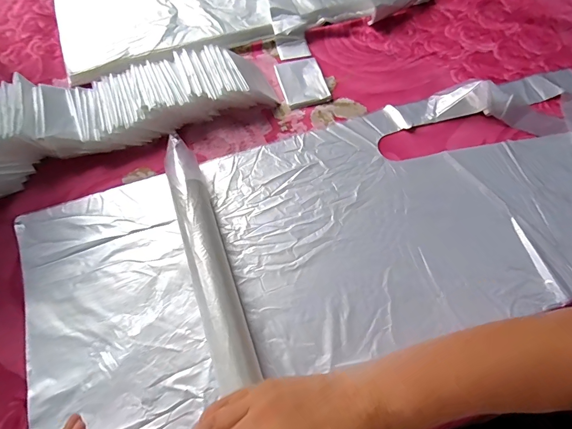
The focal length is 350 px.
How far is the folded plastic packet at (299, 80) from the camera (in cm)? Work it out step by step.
Edges: (295, 60), (311, 105)
Actual size ≈ 7.1 cm
Size in the image = √((311 − 295)² + (105 − 60)²) = 48 px
Distance from the camera = focal length × actual size ÷ size in the image = 350 × 7.1 ÷ 48 = 51.8 cm
